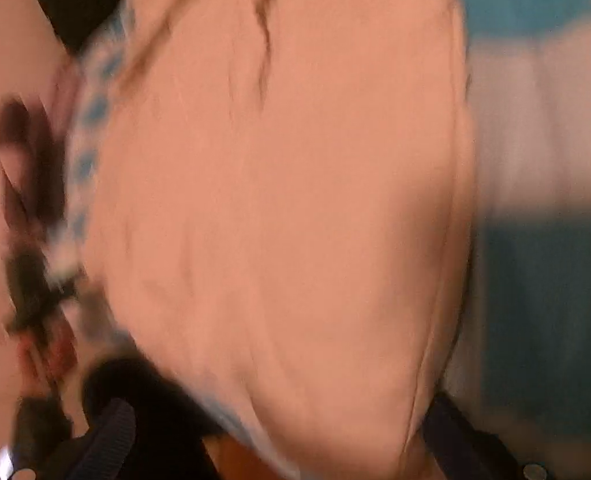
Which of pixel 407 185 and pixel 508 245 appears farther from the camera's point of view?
pixel 407 185

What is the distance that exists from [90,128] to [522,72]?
68.6 cm

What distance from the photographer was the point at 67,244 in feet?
1.87

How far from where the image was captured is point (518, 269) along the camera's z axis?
0.08 metres

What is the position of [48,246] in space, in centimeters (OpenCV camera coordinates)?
(-51.3, -0.8, 61.7)

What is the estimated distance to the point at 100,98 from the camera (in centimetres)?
57.9

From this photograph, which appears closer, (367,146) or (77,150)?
(367,146)

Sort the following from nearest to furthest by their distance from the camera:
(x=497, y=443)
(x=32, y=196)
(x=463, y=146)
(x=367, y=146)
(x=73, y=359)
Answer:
1. (x=497, y=443)
2. (x=463, y=146)
3. (x=367, y=146)
4. (x=73, y=359)
5. (x=32, y=196)

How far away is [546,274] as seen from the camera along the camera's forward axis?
0.243 feet

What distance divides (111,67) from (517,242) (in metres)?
0.75

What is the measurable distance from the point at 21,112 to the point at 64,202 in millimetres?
226

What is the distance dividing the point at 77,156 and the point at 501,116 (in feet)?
2.25

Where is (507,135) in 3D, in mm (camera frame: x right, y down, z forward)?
(58, -32, 84)

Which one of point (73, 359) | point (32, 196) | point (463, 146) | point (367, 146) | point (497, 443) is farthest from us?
point (32, 196)

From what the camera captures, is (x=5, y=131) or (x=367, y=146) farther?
(x=5, y=131)

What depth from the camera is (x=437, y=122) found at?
10.2 cm

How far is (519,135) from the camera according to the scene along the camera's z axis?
3.19 inches

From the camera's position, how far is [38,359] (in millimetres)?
398

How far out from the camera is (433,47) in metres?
0.10

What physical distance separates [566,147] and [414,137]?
0.05 metres

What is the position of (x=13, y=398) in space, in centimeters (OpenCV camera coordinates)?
(-77.9, 39.8, 67.4)

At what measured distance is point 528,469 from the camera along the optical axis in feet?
0.19

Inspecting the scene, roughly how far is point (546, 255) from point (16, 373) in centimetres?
107.8
